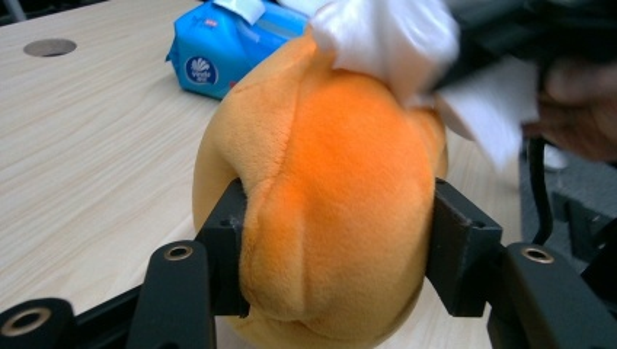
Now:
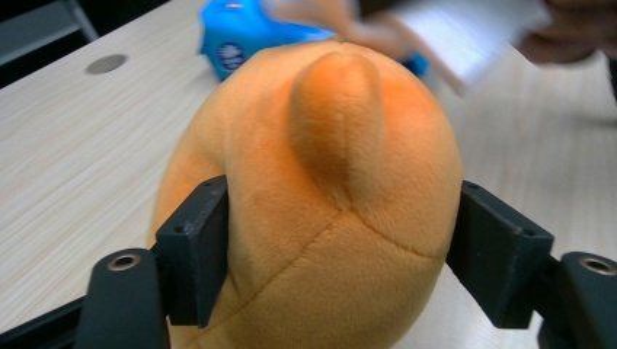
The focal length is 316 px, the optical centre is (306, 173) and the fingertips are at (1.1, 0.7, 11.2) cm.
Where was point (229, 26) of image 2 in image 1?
[203, 42]
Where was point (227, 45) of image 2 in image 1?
[199, 59]
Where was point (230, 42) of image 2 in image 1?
[202, 57]
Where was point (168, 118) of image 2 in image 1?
[124, 119]
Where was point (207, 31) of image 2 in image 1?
[177, 40]
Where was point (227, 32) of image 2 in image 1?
[200, 47]
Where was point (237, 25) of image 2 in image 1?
[212, 42]
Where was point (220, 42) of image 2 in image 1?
[191, 55]
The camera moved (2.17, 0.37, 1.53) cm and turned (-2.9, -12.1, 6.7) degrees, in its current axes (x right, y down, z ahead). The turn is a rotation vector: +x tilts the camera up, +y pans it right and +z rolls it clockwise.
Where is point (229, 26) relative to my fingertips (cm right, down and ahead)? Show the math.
In image 1: (203, 42)
Lens distortion: small
Without the rotation = (203, 42) rotated by (2.9, 12.1, -6.7) degrees = (257, 39)
Disparity in x = 257 - 229 = 28 px
Pixels from centre = 257 - 306 = -49 px
Depth = (focal length * move right - pixels from centre * move ahead) / disparity = (316 * 2.17 - (-49) * 1.53) / 28 = (685.72 - (-74.97)) / 28 = 760.69 / 28 = 27.2 cm
Right of the camera ≈ -6.7 cm
Down from the camera ≈ -12.8 cm
From the fingertips = (right, down, depth) - fingertips = (-6.7, -12.8, 27.2) - (1.1, 0.7, 11.2) = (-7.8, -13.5, 16.0) cm
Between the fingers? no
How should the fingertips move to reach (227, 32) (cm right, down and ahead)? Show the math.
In image 1: (200, 47)
Lens distortion: small
Without the rotation = (200, 47) rotated by (2.9, 12.1, -6.7) degrees = (255, 44)
Disparity in x = 255 - 227 = 28 px
Pixels from centre = 255 - 306 = -51 px
Depth = (focal length * move right - pixels from centre * move ahead) / disparity = (316 * 2.17 - (-51) * 1.53) / 28 = (685.72 - (-78.03)) / 28 = 763.75 / 28 = 27.3 cm
Right of the camera = (x - centre x) * depth / focal length = (227 - 306) * 27.3 / 316 = -6.8 cm
Down from the camera = (y - centre y) * depth / focal length = (32 - 173) * 27.3 / 316 = -12.2 cm
From the fingertips = (right, down, depth) - fingertips = (-6.8, -12.2, 27.3) - (1.1, 0.7, 11.2) = (-7.9, -12.9, 16.1) cm
Between the fingers? no
